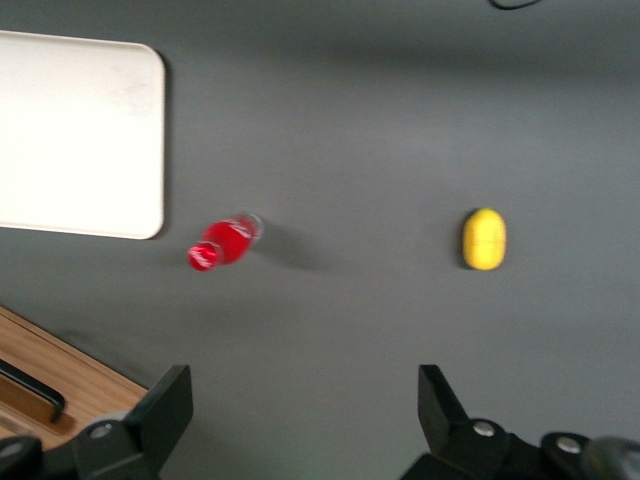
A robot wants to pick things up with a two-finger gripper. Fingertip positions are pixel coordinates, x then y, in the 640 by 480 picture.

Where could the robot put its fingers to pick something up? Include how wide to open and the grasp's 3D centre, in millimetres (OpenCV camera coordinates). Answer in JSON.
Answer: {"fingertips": [[200, 229], [230, 267]], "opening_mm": 51, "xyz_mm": [-117, 9, 413]}

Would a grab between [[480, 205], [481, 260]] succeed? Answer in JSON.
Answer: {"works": false, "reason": "finger_hits_object"}

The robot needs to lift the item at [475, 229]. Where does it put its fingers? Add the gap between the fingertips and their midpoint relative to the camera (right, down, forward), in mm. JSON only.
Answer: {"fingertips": [[454, 236], [506, 236]], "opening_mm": 73, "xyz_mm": [219, -5, 541]}

